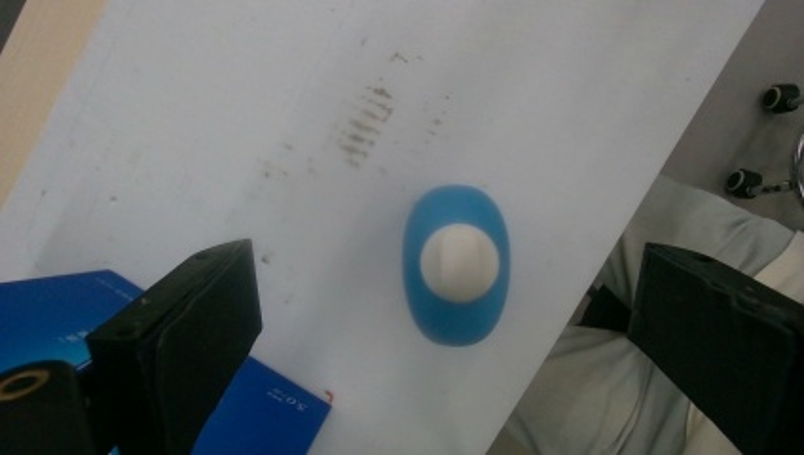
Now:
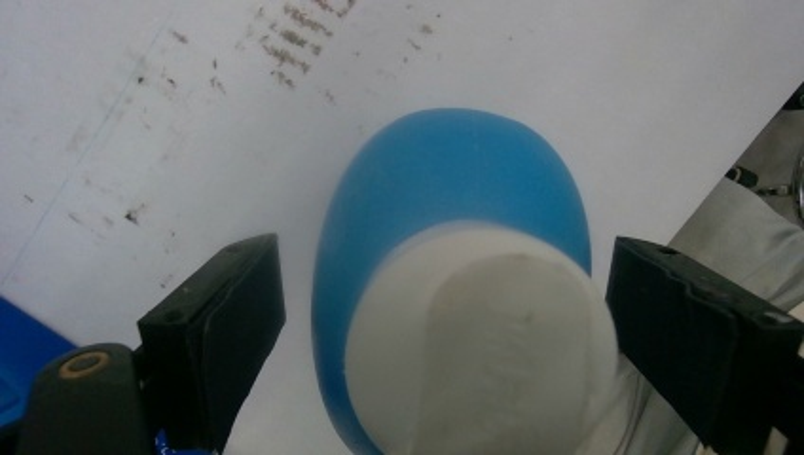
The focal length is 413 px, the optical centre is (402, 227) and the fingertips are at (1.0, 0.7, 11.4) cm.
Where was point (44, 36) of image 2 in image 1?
[211, 157]
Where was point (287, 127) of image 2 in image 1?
[357, 192]
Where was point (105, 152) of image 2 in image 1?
[247, 221]
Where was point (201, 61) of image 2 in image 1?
[302, 159]
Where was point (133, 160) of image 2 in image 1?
[264, 224]
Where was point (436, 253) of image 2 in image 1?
[437, 234]
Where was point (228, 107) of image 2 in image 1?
[319, 184]
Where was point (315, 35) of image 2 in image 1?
[370, 134]
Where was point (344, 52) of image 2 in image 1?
[388, 142]
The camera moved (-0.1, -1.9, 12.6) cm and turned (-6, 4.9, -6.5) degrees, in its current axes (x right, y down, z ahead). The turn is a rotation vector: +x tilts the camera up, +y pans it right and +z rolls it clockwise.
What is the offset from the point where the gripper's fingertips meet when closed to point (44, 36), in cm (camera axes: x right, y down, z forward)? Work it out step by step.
Same point in image 1: (211, 157)
Lens distortion: small
Without the rotation = (211, 157) rotated by (6, -4.9, 6.5) degrees = (173, 82)
Disparity in x = 173 - 44 = 129 px
Pixels from centre = 173 - 402 = -229 px
Depth = (focal length * move right - pixels from centre * move ahead) / disparity = (413 * (-0.1) - (-229) * 12.6) / 129 = (-41.3 - (-2885.4)) / 129 = 2844.1 / 129 = 22.0 cm
Right of the camera: about -19.2 cm
Down from the camera: about -10.3 cm
Offset = (right, down, depth) - fingertips = (-19.2, -10.3, 22.0) - (1.0, 0.7, 11.4) = (-20.2, -11.0, 10.6) cm
If I closed now, would that point be between the fingertips? no
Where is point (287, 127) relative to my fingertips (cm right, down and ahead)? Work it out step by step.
Same point in image 1: (357, 192)
Lens distortion: small
Without the rotation = (357, 192) rotated by (6, -4.9, 6.5) degrees = (327, 140)
Disparity in x = 327 - 287 = 40 px
Pixels from centre = 327 - 402 = -75 px
Depth = (focal length * move right - pixels from centre * move ahead) / disparity = (413 * (-0.1) - (-75) * 12.6) / 40 = (-41.3 - (-945)) / 40 = 903.7 / 40 = 22.6 cm
Right of the camera = (x - centre x) * depth / focal length = (287 - 402) * 22.6 / 413 = -6.3 cm
Down from the camera = (y - centre y) * depth / focal length = (127 - 227) * 22.6 / 413 = -5.5 cm
Offset = (right, down, depth) - fingertips = (-6.3, -5.5, 22.6) - (1.0, 0.7, 11.4) = (-7.3, -6.2, 11.2) cm
If I closed now, would that point be between the fingertips? no
